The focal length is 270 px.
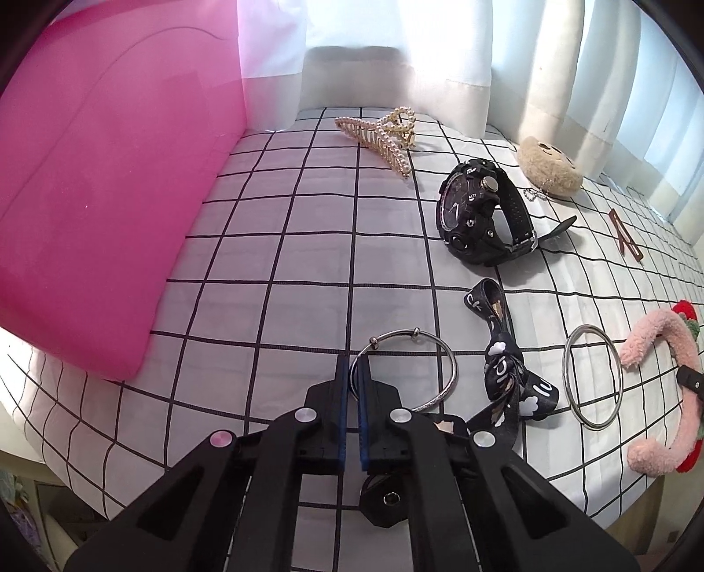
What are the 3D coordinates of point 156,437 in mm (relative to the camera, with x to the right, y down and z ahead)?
(-106, 78, 103)

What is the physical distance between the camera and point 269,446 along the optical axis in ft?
0.20

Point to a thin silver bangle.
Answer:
(434,383)

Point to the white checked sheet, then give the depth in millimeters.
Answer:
(308, 273), 155 millimeters

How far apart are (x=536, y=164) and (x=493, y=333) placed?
18.0 cm

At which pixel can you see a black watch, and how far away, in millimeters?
(480, 216), 128 millimeters

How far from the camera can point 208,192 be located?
0.640ft

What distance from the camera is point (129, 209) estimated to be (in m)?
0.10

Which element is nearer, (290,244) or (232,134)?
(290,244)

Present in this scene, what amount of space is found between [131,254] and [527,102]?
1.254 ft

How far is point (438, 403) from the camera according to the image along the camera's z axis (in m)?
0.12

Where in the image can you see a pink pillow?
[97,185]

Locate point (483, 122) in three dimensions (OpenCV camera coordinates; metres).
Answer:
(0.147, -0.192, 0.231)

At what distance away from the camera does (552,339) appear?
13.0 centimetres

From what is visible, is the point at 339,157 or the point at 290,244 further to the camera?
the point at 339,157

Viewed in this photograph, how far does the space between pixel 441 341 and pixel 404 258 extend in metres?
0.06

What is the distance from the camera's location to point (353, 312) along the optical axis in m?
0.14

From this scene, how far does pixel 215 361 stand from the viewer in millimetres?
127

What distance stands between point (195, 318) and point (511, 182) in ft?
0.72

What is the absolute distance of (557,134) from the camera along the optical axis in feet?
0.66

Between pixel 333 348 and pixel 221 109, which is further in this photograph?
pixel 221 109
